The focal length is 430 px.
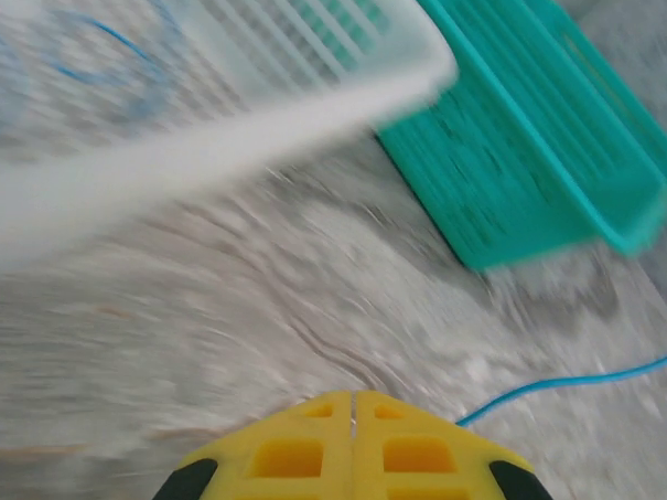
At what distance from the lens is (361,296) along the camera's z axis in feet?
0.819

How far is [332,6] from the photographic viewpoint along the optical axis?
0.804 feet

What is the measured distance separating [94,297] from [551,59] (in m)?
0.465

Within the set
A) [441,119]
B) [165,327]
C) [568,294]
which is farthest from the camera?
[568,294]

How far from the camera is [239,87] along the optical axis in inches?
10.70

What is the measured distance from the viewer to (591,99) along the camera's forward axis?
1.377ft

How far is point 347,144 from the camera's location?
32.3 cm

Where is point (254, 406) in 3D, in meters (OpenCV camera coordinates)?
(-0.033, 0.066, 0.182)

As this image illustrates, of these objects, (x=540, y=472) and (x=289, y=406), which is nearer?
(x=289, y=406)

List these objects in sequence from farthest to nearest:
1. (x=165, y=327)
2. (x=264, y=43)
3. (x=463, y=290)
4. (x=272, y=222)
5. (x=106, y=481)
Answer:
(x=463, y=290)
(x=264, y=43)
(x=272, y=222)
(x=165, y=327)
(x=106, y=481)

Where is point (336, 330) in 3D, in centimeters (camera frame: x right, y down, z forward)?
(0.2, 4.2, 22.7)

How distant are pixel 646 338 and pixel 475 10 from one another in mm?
405

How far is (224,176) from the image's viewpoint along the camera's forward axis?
0.321ft

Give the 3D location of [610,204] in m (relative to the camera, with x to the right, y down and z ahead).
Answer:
(0.258, -0.042, 0.392)

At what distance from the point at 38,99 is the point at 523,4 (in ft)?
1.502

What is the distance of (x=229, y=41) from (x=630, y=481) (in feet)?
1.359

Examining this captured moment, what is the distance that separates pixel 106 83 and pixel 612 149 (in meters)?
0.435

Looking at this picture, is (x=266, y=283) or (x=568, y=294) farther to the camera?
(x=568, y=294)

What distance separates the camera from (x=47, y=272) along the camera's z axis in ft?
0.539

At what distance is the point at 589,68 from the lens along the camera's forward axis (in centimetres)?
63.1

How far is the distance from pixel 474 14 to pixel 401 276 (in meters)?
0.352

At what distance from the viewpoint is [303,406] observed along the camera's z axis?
82 millimetres

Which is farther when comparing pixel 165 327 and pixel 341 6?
pixel 341 6
